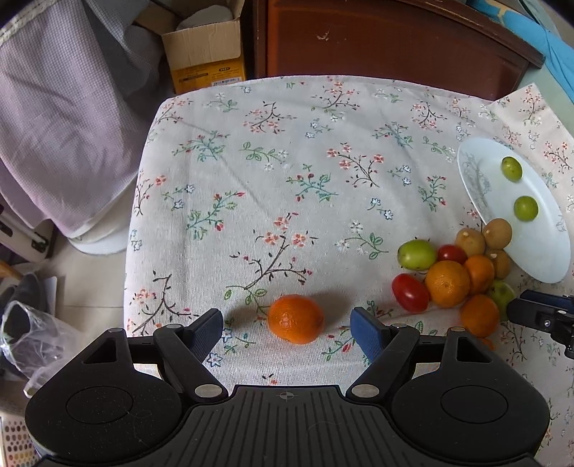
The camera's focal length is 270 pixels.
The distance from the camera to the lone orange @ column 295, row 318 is 14.5 centimetres.
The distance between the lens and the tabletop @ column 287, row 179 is 22.6 centimetres.
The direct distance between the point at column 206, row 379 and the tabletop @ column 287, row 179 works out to 18.7 centimetres.
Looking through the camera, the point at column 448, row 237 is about 20.8 centimetres away.
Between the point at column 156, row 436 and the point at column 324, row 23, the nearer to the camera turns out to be the point at column 156, row 436.
